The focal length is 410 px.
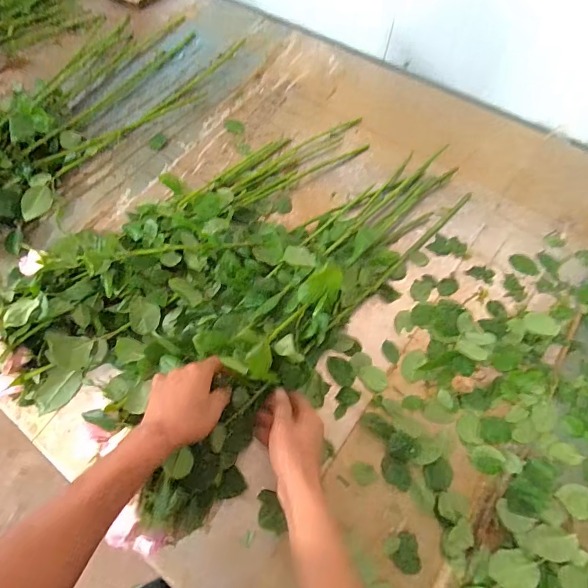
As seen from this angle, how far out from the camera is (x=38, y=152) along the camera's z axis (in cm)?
70.9

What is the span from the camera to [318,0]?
102.0 centimetres

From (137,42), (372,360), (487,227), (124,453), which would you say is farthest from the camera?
(137,42)

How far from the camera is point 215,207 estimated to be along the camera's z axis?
69.1cm

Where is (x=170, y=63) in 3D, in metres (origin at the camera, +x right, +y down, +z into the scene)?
(-0.275, -0.514, 0.857)

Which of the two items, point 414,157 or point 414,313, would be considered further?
point 414,157

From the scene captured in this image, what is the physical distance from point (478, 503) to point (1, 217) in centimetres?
83.6

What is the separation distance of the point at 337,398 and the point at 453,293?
25.7 centimetres

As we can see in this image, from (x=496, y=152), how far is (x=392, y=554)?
2.297 ft

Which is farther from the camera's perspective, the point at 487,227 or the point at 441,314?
the point at 487,227

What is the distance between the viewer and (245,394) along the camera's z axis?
0.56 m

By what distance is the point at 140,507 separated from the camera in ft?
1.59

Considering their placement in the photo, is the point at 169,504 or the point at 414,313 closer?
the point at 169,504

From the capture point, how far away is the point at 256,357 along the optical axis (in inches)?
19.24

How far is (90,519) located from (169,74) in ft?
2.76

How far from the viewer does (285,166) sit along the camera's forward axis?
77.0 centimetres

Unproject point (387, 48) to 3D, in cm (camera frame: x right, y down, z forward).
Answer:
(22.8, -60.5, 98.5)

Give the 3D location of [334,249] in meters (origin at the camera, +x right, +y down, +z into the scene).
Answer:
(0.062, -0.072, 0.644)

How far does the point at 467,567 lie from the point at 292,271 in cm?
42.9

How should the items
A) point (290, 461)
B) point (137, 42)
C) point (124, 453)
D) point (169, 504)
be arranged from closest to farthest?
point (124, 453) → point (290, 461) → point (169, 504) → point (137, 42)

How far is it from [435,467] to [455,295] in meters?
0.26

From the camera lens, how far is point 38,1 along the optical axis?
88.3 cm

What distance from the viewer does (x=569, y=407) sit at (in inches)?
24.51
